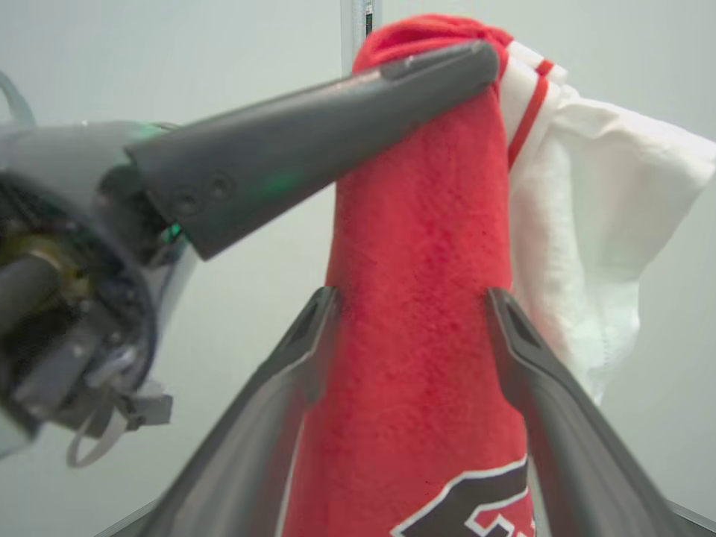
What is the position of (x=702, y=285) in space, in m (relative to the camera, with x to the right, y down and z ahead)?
(0.465, 0.023, 0.439)

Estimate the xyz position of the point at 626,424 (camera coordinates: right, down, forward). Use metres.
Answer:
(0.437, 0.256, 0.548)

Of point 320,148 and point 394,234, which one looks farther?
point 394,234

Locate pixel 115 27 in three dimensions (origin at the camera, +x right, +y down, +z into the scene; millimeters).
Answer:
(-321, -321, 505)

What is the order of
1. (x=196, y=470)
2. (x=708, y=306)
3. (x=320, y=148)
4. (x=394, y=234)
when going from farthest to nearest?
1. (x=708, y=306)
2. (x=394, y=234)
3. (x=320, y=148)
4. (x=196, y=470)

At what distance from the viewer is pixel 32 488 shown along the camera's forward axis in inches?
19.92

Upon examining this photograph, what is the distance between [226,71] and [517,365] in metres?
0.609

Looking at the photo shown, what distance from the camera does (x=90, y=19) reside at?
501 mm

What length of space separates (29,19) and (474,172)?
67.0cm

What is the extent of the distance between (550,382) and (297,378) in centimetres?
5.2

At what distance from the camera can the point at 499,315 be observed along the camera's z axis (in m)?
0.090

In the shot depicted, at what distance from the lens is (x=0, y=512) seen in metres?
0.519

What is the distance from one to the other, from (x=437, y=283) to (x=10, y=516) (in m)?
0.728

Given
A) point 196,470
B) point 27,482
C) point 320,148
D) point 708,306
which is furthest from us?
point 27,482

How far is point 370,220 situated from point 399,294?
0.076ft

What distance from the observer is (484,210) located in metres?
0.105

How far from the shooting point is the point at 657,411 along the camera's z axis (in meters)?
0.512

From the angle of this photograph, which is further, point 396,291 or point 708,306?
point 708,306

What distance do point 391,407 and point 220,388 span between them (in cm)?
61.3

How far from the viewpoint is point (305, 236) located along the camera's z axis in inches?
27.02

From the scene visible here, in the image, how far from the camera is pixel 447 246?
0.106 metres

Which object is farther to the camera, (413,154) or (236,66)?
(236,66)

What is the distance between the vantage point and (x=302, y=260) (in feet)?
2.283
